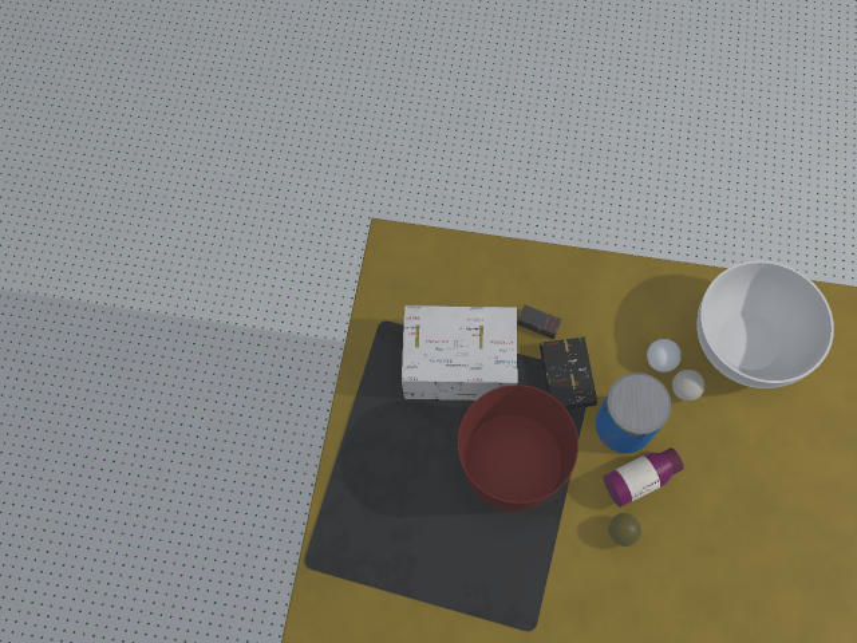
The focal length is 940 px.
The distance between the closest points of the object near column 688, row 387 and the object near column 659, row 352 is 7 mm.
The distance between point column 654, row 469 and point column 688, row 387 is 117 mm.
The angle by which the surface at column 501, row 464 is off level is 0 deg.
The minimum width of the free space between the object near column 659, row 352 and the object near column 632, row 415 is 44 mm.
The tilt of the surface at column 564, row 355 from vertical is 90 deg.
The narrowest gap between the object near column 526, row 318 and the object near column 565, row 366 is 9 mm.
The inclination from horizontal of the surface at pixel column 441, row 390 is 90 deg.
